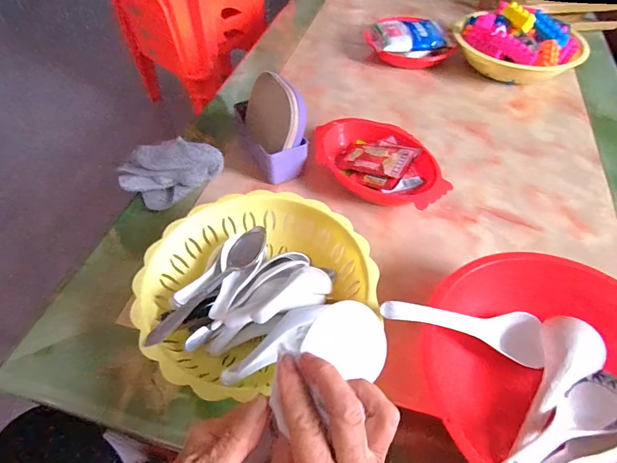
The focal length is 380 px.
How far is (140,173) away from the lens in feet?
1.819

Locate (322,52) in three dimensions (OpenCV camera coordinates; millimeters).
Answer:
(32, -398, 854)

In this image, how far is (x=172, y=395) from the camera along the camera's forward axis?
1.295ft

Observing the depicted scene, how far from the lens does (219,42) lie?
1.222 meters

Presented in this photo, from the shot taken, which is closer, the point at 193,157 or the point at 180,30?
the point at 193,157

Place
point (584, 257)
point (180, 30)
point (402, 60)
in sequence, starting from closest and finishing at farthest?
point (584, 257) < point (402, 60) < point (180, 30)

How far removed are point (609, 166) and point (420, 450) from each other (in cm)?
56.1

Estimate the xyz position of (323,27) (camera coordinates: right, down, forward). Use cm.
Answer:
(3.6, -49.8, 93.7)

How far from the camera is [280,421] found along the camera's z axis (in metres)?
0.242

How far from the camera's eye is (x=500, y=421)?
0.359 meters

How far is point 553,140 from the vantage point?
0.649 m

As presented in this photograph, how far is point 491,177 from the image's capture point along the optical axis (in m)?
0.605

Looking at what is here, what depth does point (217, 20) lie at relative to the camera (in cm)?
115.4

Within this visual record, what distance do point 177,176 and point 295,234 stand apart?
0.676ft

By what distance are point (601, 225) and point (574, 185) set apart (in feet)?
0.262

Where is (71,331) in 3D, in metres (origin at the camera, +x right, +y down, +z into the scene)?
(-0.274, 0.115, 0.445)

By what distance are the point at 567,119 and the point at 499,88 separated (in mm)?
139

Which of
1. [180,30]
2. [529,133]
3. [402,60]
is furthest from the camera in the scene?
[180,30]

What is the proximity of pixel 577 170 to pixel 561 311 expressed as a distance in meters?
0.312

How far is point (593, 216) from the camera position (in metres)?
0.553

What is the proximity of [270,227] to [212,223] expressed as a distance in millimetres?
74

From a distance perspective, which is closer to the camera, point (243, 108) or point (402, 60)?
point (243, 108)

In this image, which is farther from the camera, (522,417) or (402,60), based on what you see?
(402,60)
